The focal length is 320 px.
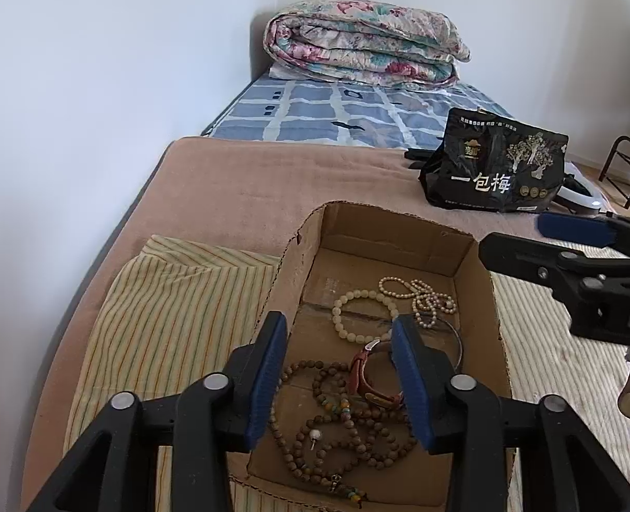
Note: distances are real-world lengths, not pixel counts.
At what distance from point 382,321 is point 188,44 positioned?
0.58 meters

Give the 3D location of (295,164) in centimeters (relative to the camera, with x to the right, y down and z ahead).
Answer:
(-3.2, -14.5, 49.5)

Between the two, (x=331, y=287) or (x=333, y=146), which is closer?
(x=331, y=287)

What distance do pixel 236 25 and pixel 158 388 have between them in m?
0.90

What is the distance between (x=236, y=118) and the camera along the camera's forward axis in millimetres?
701

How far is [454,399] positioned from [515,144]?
447 millimetres

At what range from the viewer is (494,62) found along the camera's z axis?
4.180 ft

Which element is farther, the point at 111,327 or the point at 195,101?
the point at 195,101

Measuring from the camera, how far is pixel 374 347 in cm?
23.9

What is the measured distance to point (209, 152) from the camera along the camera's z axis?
1.616 ft

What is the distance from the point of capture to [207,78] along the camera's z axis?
61.6 centimetres

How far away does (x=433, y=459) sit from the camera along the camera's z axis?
0.19 meters

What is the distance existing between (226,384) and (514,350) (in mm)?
290

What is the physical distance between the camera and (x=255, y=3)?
836 mm

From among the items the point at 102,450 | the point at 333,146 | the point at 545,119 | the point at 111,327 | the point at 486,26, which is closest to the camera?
the point at 102,450

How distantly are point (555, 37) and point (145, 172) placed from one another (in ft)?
6.70

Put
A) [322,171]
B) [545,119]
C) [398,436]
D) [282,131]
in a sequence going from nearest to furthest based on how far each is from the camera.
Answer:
[398,436], [322,171], [282,131], [545,119]

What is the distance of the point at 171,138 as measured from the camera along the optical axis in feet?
1.66

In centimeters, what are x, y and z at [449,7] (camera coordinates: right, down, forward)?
(63.8, -121.7, 110.9)

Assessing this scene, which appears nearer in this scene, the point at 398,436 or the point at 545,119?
the point at 398,436

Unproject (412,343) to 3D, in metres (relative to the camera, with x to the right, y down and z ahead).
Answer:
(0.030, 0.028, 0.094)

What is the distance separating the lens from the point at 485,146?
383 mm

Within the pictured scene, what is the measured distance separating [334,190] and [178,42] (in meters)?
0.39
